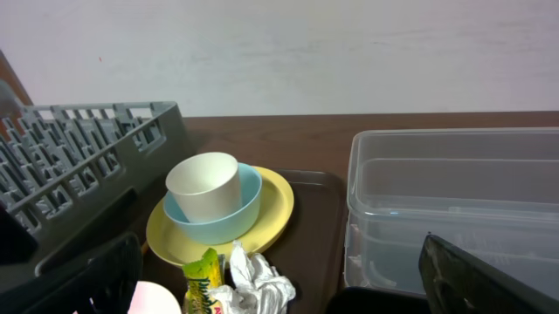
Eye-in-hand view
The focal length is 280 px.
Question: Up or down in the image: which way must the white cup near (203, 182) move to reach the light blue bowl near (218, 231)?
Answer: Down

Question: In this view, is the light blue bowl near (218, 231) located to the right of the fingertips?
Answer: No

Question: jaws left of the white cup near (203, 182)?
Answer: No

